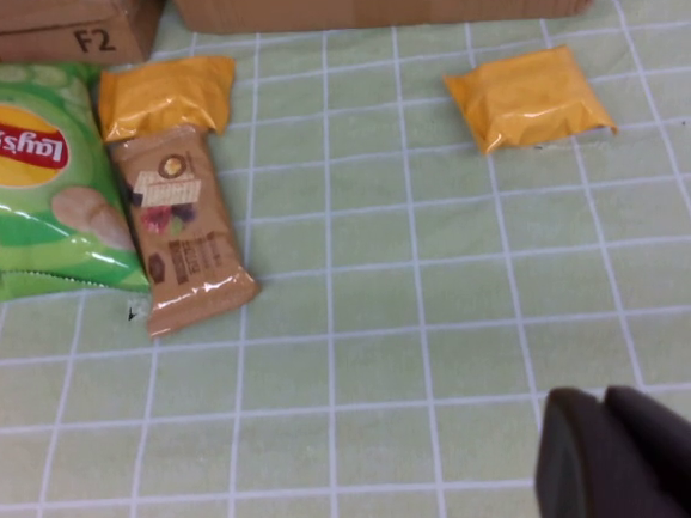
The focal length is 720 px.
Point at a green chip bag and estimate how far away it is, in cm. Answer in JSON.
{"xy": [28, 221], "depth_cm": 38.8}
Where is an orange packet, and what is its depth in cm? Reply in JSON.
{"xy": [536, 98], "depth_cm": 41.5}
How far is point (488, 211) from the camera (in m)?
0.408
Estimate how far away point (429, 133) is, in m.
0.446
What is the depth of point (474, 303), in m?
0.378
